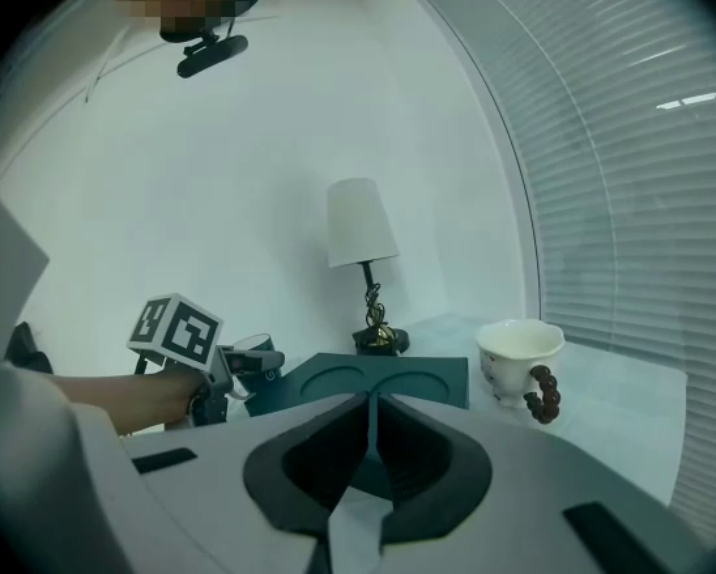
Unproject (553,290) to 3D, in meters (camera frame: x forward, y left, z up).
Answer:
(0.293, -0.395, -0.002)

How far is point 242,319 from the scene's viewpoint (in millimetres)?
461

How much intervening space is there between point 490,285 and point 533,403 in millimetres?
351

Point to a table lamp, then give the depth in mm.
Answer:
(361,230), 373 mm

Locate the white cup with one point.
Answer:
[520, 358]

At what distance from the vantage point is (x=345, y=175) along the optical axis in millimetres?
509

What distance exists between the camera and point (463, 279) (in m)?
0.512

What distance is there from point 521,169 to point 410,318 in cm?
46.8

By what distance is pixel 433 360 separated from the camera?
0.218m

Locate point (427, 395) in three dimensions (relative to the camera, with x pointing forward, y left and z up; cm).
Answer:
(16.4, -6.5, -10.3)

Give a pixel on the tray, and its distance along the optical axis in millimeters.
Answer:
(378, 381), 204 millimeters

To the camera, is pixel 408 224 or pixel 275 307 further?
pixel 408 224

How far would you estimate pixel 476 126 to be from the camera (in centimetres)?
34.3

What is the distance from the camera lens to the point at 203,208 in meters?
0.427

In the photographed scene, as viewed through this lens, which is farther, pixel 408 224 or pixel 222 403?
pixel 408 224

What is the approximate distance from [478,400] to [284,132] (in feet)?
2.386

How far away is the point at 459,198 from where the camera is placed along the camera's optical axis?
1.504 feet

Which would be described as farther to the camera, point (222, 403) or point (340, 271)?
point (340, 271)

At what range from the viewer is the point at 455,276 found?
1.763 ft

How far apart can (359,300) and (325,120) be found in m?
0.531
